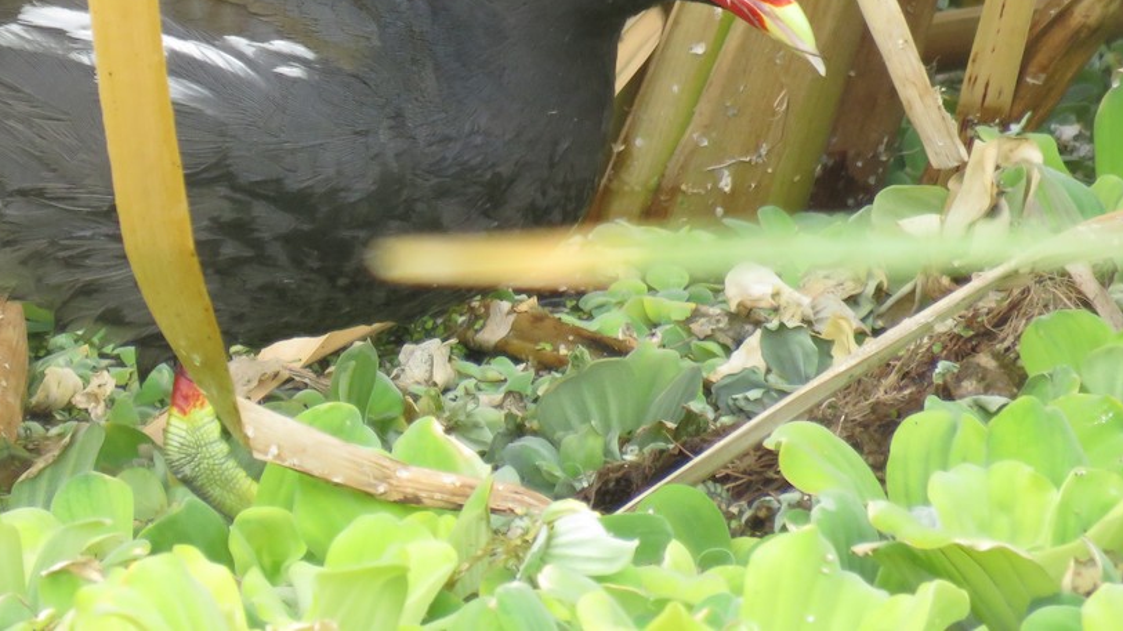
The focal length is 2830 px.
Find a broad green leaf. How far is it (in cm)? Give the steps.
Location: (619, 394)
Endpoints: (535, 416), (701, 373)
Apparent span = √((701 − 535)² + (416 − 373)²) = 171 px
True span ≈ 2.9 cm
Distance from the camera = focal length × true span ÷ apparent span = 2830 × 2.9 ÷ 171 = 48.0 cm
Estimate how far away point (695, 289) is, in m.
0.546
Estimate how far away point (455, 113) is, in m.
0.487
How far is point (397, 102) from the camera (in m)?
0.483
